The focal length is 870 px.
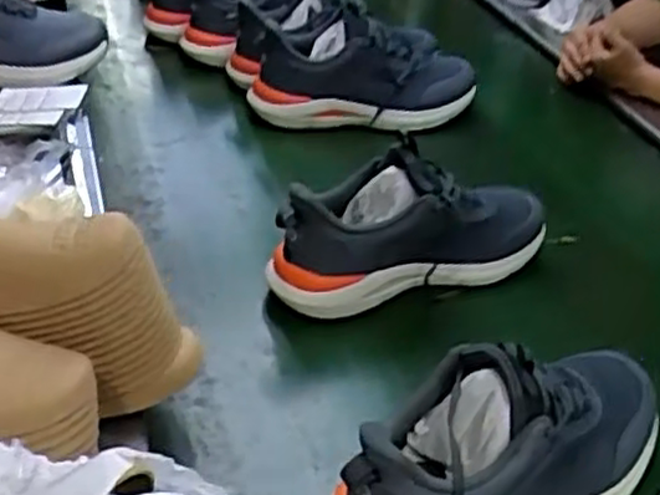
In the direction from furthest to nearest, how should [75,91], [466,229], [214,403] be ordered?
1. [75,91]
2. [466,229]
3. [214,403]

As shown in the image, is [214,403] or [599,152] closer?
[214,403]

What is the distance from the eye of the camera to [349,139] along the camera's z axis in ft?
3.980

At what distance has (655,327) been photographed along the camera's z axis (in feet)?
4.590

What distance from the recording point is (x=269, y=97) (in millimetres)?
1185

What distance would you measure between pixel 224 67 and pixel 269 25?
11.6 cm

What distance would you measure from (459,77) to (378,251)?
0.499 m

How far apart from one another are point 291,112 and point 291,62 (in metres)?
0.068

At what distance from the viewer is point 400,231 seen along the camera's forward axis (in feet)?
2.816

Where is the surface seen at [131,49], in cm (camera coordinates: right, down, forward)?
(-33.3, -33.2, 145.1)

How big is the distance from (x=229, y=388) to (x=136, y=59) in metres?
0.832

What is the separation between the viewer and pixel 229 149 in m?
1.208

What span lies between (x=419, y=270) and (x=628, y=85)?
66.2 centimetres

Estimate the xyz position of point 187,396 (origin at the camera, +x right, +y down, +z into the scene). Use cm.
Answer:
(-12.4, 12.9, 75.2)

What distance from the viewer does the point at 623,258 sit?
52.90 inches

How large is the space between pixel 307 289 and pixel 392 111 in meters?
0.432

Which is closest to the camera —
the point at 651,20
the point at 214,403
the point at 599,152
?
the point at 214,403

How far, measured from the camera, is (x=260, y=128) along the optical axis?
1210mm

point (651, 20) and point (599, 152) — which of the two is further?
point (651, 20)

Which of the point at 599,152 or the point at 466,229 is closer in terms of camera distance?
the point at 466,229

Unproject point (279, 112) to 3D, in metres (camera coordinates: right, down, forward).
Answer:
(-0.070, -0.185, 1.192)

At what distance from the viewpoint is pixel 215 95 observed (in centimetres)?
131.4

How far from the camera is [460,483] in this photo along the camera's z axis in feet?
1.964
